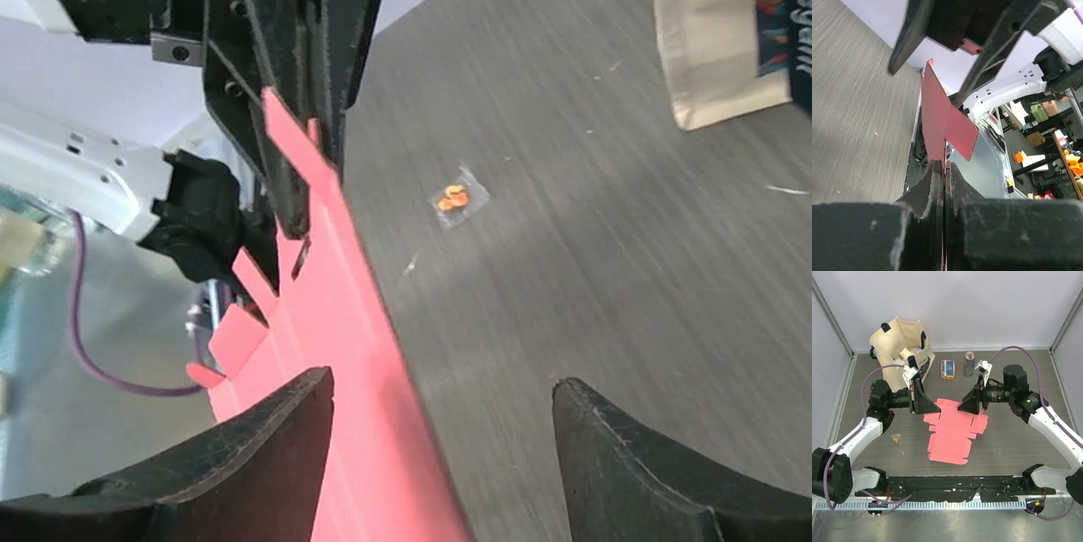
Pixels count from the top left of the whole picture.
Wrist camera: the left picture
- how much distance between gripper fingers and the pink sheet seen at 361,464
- 5.7 centimetres
